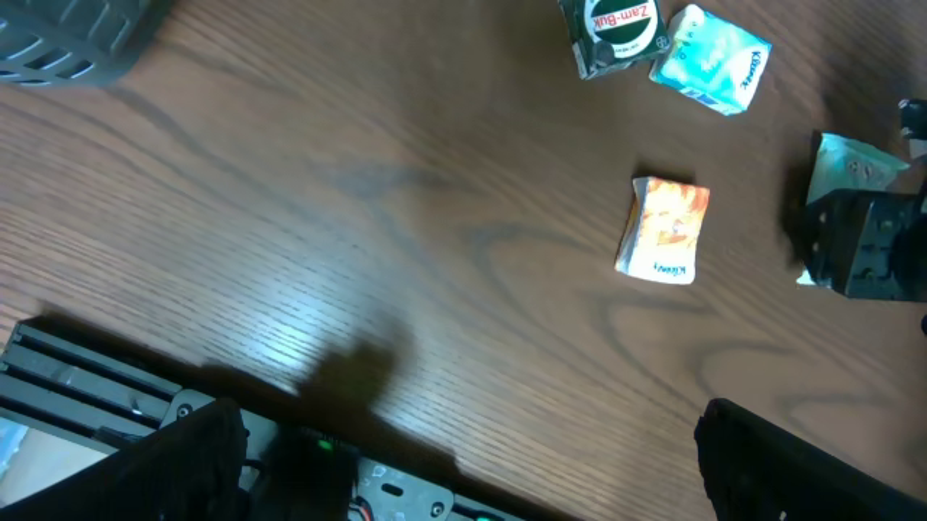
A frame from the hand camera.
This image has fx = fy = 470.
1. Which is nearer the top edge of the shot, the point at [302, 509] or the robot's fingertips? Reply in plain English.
The robot's fingertips are nearer the top of the shot than the point at [302, 509].
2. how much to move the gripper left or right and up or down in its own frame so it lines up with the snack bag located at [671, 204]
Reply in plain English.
It's 14.7 cm to the right and 3.9 cm down.
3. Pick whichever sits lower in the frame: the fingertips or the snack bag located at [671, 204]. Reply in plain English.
In the frame, the fingertips appear lower than the snack bag located at [671, 204].
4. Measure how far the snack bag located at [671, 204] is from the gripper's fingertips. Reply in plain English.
Approximately 29.2 cm.
